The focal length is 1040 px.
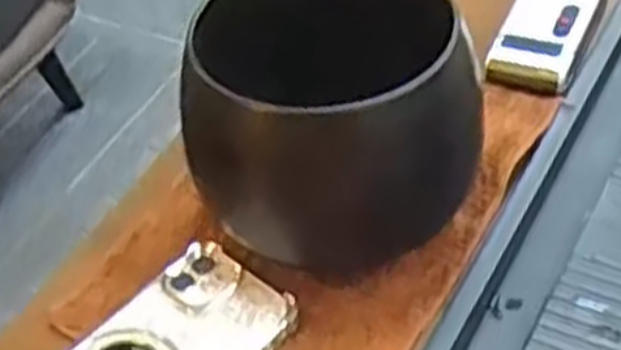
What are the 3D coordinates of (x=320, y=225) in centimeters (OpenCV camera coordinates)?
(0.5, 2.5, 52.6)

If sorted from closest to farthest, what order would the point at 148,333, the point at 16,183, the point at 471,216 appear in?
the point at 148,333
the point at 471,216
the point at 16,183

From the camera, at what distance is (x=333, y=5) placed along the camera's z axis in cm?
53.3

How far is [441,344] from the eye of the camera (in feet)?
1.646

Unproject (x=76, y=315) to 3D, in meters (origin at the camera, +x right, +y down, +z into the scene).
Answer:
(-0.121, 0.072, 0.540)

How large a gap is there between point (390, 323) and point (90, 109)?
1141mm

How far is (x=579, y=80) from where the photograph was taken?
62.5cm

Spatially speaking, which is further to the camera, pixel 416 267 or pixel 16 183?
pixel 16 183

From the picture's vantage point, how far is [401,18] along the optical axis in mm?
541

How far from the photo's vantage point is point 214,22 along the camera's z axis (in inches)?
19.96

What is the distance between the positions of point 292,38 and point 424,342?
16.4cm

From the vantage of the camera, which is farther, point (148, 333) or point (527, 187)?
point (527, 187)

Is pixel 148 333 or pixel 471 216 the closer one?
pixel 148 333

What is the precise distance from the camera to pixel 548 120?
600mm

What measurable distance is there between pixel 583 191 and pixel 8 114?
1066 millimetres

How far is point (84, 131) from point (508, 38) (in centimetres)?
104.3

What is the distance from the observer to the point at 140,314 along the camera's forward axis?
515 millimetres

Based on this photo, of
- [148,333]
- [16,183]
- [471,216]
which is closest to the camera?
[148,333]

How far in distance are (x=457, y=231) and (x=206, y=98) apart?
15.2cm

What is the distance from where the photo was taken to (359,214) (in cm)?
53.3

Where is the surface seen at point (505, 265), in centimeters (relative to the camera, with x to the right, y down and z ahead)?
(10.4, 4.8, 55.2)

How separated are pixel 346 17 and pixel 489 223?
13.2cm

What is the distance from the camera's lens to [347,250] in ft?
1.763
